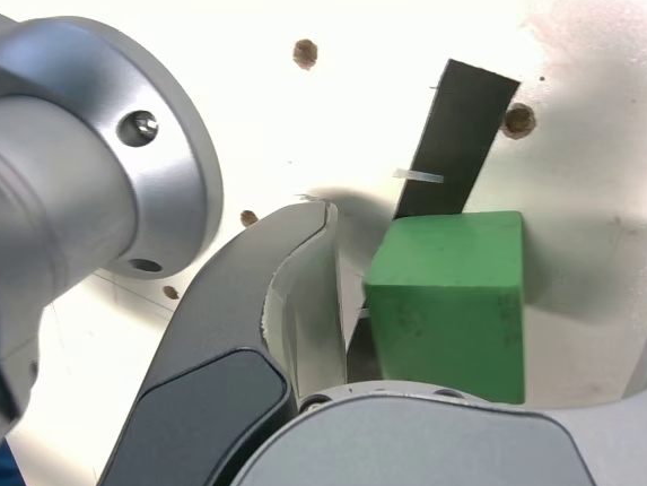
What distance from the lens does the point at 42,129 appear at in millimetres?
139

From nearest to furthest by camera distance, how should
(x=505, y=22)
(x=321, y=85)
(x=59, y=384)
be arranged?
(x=505, y=22)
(x=321, y=85)
(x=59, y=384)

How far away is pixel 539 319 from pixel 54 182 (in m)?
0.163

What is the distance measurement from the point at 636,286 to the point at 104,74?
0.183 metres

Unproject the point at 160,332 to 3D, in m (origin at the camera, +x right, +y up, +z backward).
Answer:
(-0.088, -0.048, -0.238)

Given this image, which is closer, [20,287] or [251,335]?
[251,335]

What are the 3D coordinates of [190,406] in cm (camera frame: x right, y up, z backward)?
(-2.0, -2.5, -6.7)

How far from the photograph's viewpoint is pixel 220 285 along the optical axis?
0.291 ft

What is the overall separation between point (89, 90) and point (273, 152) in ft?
0.208

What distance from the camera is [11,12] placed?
0.167 metres

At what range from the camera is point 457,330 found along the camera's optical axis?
0.114m

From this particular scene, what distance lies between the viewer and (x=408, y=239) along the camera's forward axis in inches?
5.29

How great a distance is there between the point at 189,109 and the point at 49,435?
1.206 feet

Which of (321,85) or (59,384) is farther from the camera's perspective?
(59,384)

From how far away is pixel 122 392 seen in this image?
291 mm

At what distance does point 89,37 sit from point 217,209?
0.071 meters

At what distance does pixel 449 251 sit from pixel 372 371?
0.293 ft

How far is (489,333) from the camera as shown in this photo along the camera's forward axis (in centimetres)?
11.1

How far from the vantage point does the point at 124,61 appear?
0.147 metres

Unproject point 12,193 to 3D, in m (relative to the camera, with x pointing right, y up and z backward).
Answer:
(-0.086, 0.014, -0.122)

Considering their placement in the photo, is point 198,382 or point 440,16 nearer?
point 198,382

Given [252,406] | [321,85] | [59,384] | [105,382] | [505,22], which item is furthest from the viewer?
[59,384]

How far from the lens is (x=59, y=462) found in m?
0.410
